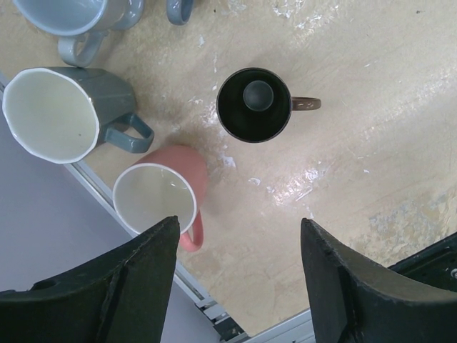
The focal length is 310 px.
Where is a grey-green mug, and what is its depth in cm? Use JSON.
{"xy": [69, 105], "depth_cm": 29.9}
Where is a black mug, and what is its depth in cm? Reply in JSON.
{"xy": [256, 105], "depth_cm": 34.9}
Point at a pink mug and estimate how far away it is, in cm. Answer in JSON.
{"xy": [159, 189], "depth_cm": 36.3}
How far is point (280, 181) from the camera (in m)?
0.390
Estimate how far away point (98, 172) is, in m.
0.402
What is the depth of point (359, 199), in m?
0.392
